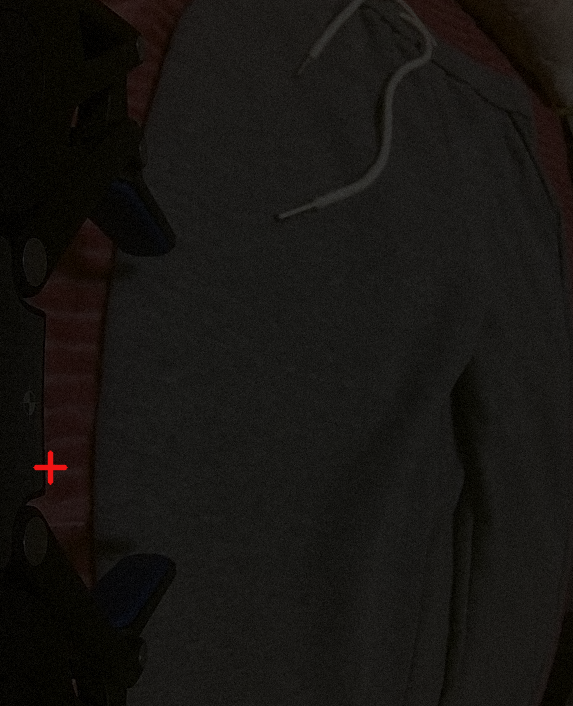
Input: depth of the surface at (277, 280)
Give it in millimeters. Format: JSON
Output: {"value_mm": 229}
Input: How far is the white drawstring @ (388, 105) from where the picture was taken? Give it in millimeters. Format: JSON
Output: {"value_mm": 269}
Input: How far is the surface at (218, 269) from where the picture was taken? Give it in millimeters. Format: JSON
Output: {"value_mm": 209}
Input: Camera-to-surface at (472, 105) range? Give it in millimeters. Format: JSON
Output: {"value_mm": 368}
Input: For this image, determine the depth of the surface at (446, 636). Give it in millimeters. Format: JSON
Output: {"value_mm": 309}
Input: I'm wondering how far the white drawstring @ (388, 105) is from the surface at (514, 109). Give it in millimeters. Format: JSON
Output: {"value_mm": 252}
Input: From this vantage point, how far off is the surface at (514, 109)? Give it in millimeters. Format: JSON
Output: {"value_mm": 418}
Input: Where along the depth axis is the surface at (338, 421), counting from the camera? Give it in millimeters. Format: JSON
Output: {"value_mm": 250}
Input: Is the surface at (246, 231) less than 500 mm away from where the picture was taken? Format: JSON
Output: {"value": true}
